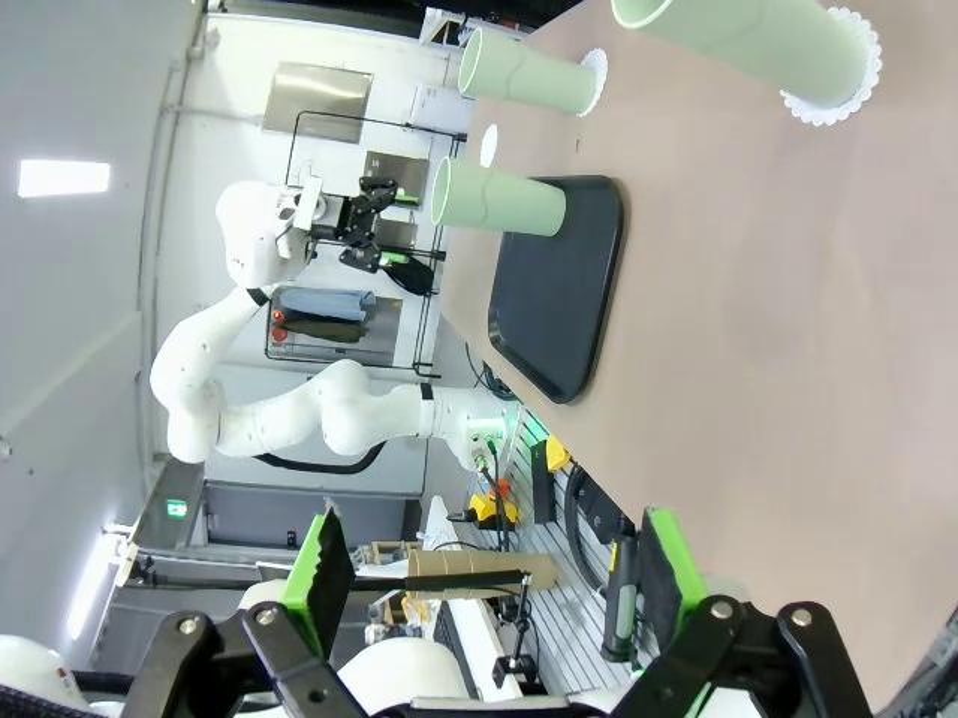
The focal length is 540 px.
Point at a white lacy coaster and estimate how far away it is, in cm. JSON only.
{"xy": [810, 112], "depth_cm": 30.3}
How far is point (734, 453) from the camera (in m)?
0.372
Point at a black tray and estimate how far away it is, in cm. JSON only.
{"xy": [554, 280], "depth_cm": 68.4}
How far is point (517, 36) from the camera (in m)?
2.836
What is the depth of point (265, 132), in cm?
377.7
